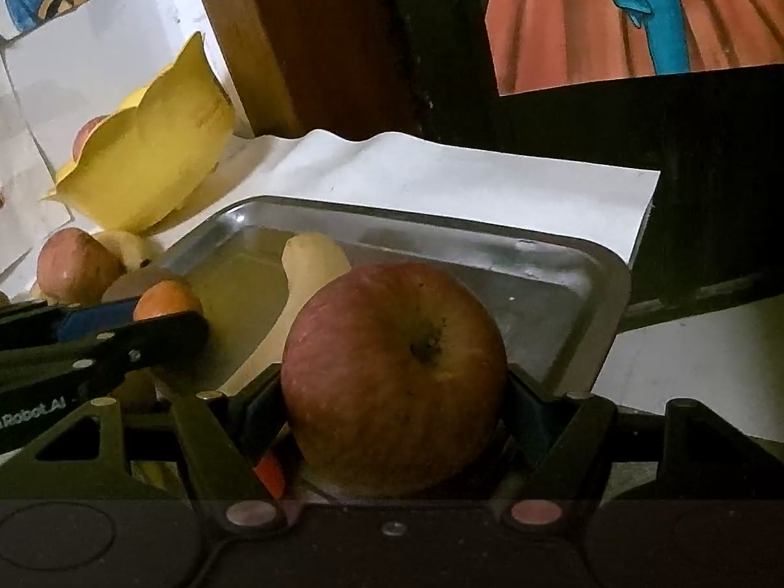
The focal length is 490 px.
<question>If a printed copy of the photo were rotated by 180 degrees twice, where would the yellow bowl seen at (142, 161) be, left or right?</question>
<answer>Left.</answer>
<question>Moving sideways at a steady speed, the yellow bowl seen at (142, 161) would exit the picture quickest by heading which way, left or right?</question>
<answer>Left.</answer>
